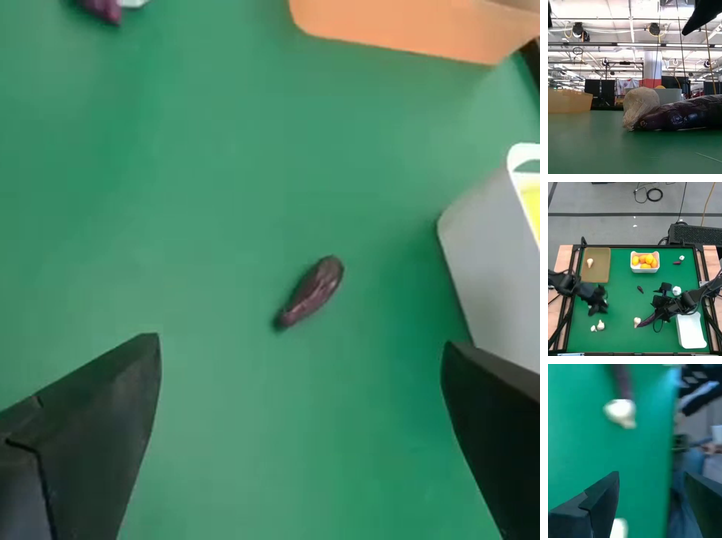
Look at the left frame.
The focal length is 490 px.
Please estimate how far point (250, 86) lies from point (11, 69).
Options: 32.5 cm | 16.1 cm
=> 16.1 cm
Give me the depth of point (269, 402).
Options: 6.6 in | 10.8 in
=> 10.8 in
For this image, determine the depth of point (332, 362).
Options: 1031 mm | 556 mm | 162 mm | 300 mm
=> 300 mm
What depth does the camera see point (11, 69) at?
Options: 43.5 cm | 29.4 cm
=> 29.4 cm
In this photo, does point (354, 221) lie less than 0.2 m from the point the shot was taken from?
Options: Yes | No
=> No
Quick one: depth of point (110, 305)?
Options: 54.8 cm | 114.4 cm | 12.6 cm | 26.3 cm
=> 26.3 cm
